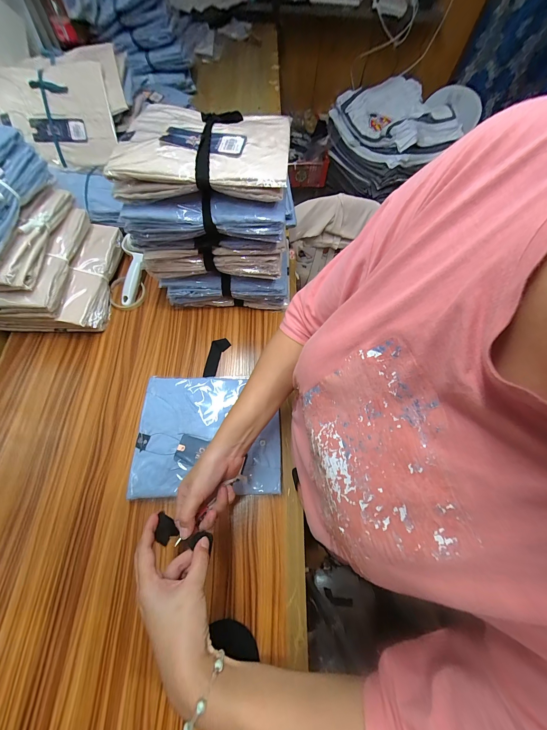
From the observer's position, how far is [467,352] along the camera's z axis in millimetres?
161

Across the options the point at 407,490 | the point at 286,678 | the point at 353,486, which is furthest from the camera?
the point at 286,678

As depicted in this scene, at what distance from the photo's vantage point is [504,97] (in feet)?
5.57

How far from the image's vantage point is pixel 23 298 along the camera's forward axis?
467 mm

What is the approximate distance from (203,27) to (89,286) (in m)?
1.40

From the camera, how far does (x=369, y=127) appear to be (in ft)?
4.55

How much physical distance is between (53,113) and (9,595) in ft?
3.14

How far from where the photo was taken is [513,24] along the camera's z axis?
4.832 feet

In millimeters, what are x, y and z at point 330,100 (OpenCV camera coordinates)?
(364, -1692, 1705)

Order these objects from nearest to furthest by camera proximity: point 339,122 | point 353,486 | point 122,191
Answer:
point 353,486 → point 122,191 → point 339,122

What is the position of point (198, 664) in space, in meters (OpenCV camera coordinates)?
(-0.066, 0.261, 0.232)

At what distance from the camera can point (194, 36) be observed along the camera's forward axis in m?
1.10

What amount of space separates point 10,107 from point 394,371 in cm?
99.7

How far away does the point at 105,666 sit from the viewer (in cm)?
37.6

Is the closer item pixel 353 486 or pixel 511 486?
pixel 511 486

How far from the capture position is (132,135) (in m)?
0.39

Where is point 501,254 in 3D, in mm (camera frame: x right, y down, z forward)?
(132, -64, 154)

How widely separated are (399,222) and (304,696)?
1.351ft

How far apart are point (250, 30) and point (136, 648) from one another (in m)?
2.16

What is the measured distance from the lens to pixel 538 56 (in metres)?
1.56

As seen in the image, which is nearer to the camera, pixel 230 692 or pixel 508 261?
pixel 508 261

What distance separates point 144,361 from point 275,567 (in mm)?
454

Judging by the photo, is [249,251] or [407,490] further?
[249,251]
